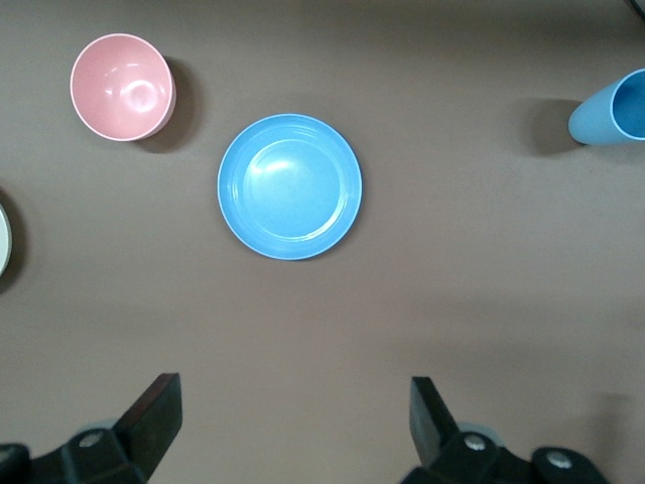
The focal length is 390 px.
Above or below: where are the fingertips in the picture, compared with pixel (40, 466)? Above.
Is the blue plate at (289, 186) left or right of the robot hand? Left.
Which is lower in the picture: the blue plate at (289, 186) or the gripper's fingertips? The gripper's fingertips.
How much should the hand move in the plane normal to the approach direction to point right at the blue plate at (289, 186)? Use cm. Left: 3.5 centimetres; up: 9.5 centimetres.
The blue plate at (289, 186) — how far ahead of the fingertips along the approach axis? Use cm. 40.2 centimetres.
